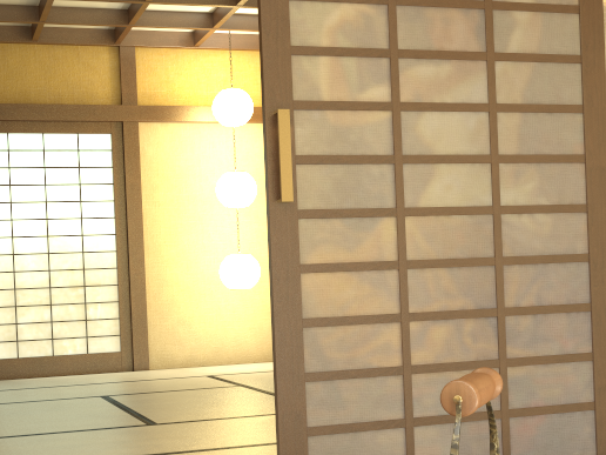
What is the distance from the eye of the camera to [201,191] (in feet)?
31.4

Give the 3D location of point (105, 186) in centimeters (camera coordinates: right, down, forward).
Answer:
(-176, -36, 927)

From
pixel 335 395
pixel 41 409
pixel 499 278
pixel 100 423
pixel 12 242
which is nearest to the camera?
pixel 335 395

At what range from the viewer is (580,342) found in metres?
3.80

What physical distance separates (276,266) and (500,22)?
1.21m

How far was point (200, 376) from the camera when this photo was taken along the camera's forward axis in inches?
327

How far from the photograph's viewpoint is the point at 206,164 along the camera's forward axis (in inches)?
378

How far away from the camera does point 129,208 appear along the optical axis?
927 cm

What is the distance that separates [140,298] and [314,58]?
6.04 meters

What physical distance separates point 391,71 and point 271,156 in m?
0.53

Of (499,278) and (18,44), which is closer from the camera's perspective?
(499,278)

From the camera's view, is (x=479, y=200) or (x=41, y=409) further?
(x=41, y=409)

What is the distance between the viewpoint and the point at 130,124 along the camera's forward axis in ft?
30.6

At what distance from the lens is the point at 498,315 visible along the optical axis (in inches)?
145

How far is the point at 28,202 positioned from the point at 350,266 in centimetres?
609

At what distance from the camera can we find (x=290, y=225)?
11.3 ft

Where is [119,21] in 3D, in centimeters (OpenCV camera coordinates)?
(-151, -168, 866)

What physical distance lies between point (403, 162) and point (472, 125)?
31 cm

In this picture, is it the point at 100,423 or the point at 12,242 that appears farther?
the point at 12,242

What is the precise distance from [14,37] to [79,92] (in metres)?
0.71

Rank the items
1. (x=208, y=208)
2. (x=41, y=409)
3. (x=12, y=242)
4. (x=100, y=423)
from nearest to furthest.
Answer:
(x=100, y=423) < (x=41, y=409) < (x=12, y=242) < (x=208, y=208)

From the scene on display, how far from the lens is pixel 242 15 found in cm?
903

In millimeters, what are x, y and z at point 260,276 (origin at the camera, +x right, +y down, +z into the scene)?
(-400, 462, 9692)
